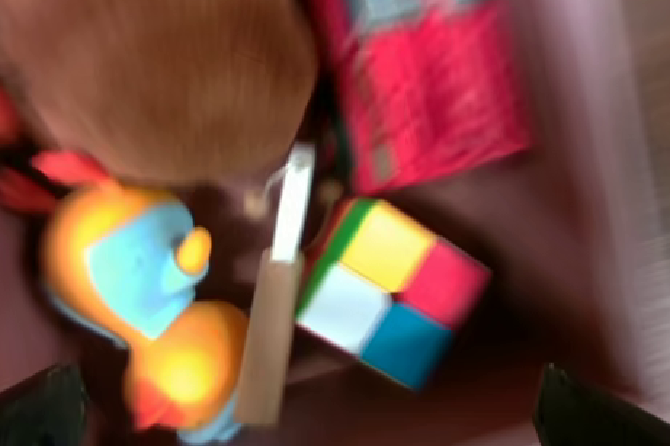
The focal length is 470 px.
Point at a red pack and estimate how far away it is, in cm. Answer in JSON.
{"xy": [428, 66], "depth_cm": 13.8}
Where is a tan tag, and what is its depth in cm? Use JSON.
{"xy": [272, 321], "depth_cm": 15.8}
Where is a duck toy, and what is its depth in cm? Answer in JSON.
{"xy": [130, 285], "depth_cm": 14.9}
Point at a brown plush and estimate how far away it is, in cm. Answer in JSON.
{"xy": [135, 60], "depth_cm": 11.7}
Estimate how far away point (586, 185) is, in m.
0.138
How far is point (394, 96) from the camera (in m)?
0.139
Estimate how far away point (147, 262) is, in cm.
15.1
